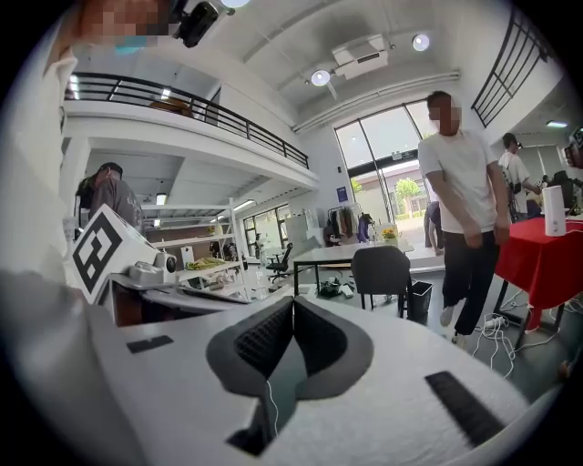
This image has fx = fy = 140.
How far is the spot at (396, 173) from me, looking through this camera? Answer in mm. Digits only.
3494
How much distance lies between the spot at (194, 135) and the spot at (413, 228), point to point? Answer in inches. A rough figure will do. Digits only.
217
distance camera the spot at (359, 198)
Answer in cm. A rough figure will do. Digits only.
422
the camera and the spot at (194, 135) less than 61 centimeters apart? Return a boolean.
false
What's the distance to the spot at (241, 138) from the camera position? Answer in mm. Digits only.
2111
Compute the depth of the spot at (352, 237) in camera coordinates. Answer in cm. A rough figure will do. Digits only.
383
